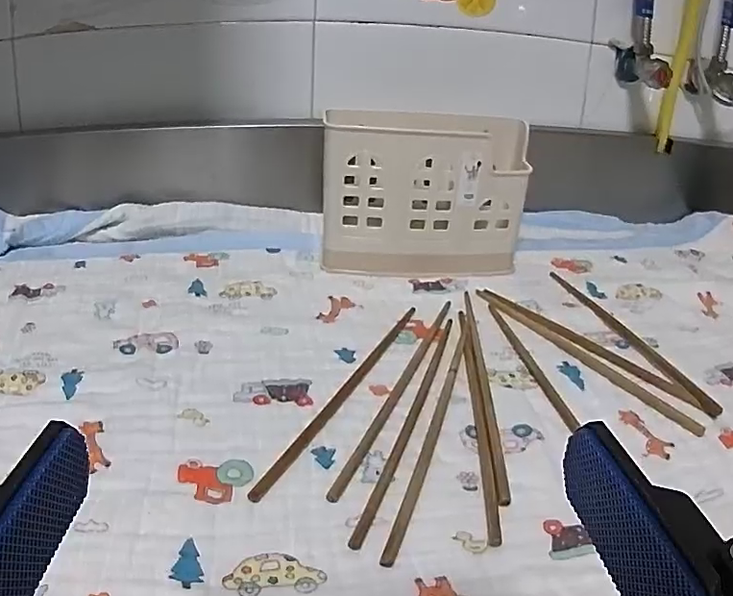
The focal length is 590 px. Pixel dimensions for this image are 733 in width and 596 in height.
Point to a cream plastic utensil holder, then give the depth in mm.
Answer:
(425, 193), 523 mm

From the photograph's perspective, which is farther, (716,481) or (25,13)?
(25,13)

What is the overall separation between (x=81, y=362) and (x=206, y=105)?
0.317 m

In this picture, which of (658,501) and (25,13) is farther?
(25,13)

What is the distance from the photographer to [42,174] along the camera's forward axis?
56.3 cm

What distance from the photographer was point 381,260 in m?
0.556

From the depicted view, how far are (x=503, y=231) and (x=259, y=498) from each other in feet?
1.153

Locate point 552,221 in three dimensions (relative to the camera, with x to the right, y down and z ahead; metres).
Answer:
(0.226, -0.090, 0.687)

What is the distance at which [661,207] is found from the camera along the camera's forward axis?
733 mm

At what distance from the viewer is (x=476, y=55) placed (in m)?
0.615

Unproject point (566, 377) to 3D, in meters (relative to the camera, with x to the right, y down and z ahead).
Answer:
(0.154, 0.062, 0.436)

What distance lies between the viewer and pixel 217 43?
560 mm

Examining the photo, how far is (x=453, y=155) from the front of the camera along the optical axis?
50.5cm

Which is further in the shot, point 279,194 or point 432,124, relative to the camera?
point 279,194

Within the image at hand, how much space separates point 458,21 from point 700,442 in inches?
18.97

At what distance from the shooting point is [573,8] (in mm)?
601

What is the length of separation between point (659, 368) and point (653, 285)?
151 millimetres

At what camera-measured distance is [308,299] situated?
515 millimetres

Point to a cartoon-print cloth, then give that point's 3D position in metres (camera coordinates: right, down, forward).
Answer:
[147, 398], at (-0.150, 0.071, 0.387)
